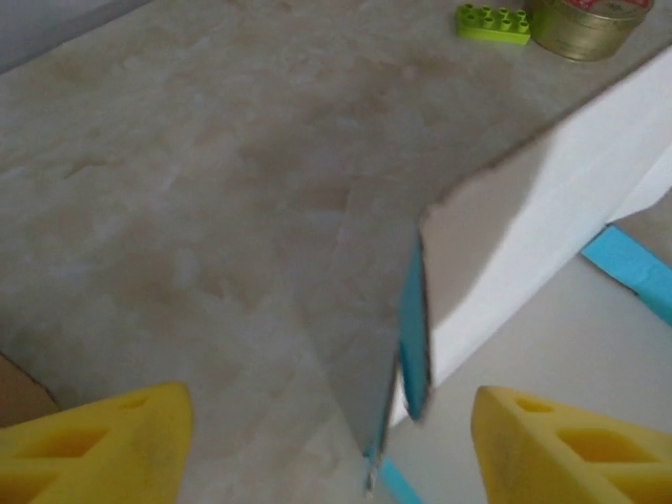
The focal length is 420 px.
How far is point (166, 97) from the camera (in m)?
0.306
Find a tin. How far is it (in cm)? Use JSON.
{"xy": [588, 21], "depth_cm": 34.2}
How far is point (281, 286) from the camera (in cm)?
24.4
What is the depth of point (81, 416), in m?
0.074
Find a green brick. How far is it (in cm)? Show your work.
Pixel: (495, 21)
Edges: (455, 19), (529, 28)
Apparent span = sqrt((529 - 455)^2 + (28 - 19)^2) = 75 px
Actual span: about 6.5 cm
Distance = focal length * actual span / apparent span = 420 * 6.5 / 75 = 36.4 cm
